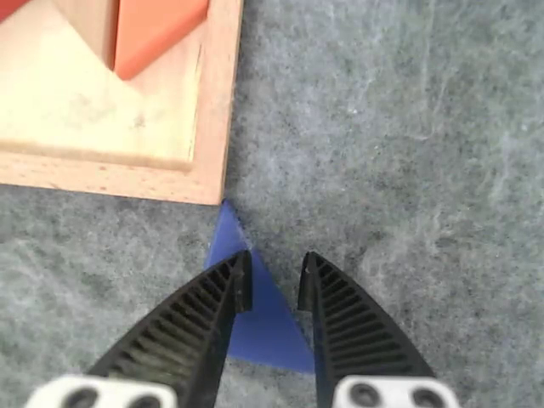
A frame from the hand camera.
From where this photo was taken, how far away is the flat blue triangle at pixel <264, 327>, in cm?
roughly 12.9 cm

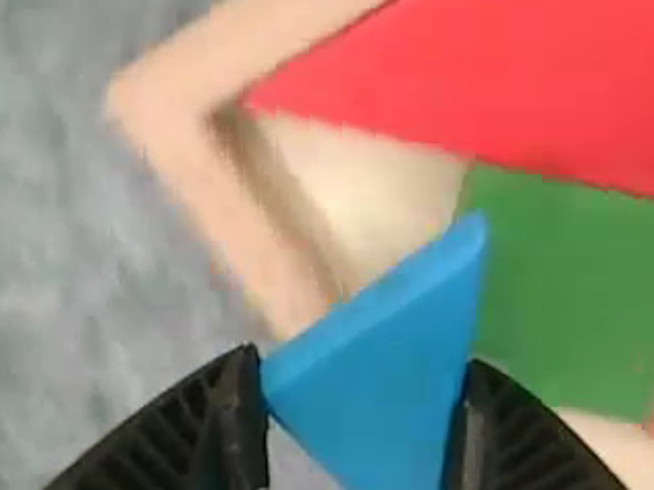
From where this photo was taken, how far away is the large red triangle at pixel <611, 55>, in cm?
roughly 11.7 cm

